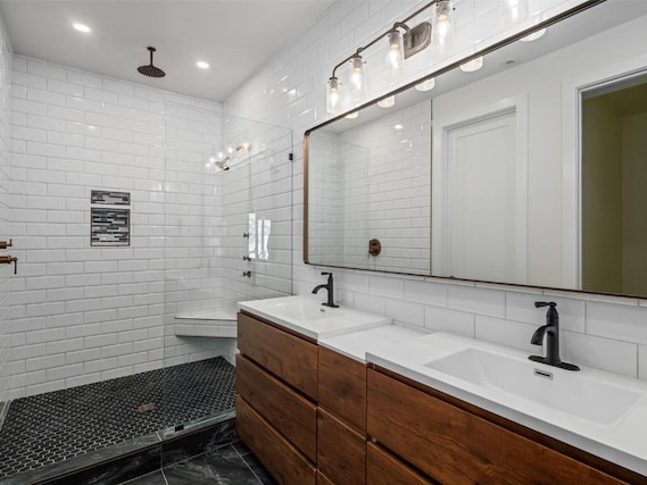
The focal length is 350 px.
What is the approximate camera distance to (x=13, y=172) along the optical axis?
2.79m

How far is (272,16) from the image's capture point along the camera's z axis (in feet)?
7.53

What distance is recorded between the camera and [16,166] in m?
2.81

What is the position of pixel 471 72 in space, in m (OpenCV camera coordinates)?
(0.59, -0.68, 1.39)

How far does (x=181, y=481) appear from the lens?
6.21 ft

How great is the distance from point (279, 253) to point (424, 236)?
4.41 feet

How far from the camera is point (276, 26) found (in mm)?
2409

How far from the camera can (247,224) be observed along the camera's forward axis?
287 cm

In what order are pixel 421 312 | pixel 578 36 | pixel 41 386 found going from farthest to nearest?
1. pixel 41 386
2. pixel 421 312
3. pixel 578 36

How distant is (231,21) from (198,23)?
23 centimetres

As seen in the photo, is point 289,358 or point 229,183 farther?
point 229,183

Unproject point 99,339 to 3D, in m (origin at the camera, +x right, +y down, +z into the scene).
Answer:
(-1.94, 0.84, 3.11)

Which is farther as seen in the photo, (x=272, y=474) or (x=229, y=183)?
(x=229, y=183)

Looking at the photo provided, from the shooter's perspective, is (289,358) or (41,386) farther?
(41,386)

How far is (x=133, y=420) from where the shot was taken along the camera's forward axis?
2351mm

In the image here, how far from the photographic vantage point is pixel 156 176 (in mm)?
3376

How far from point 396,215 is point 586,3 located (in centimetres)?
102

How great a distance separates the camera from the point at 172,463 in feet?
6.68

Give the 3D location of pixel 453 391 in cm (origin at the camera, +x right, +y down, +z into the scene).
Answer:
(35, 40, 94)

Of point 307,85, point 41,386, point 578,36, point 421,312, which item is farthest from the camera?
point 41,386

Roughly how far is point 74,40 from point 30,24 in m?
0.25

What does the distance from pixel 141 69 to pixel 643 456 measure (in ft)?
11.4

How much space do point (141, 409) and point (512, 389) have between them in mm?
2451
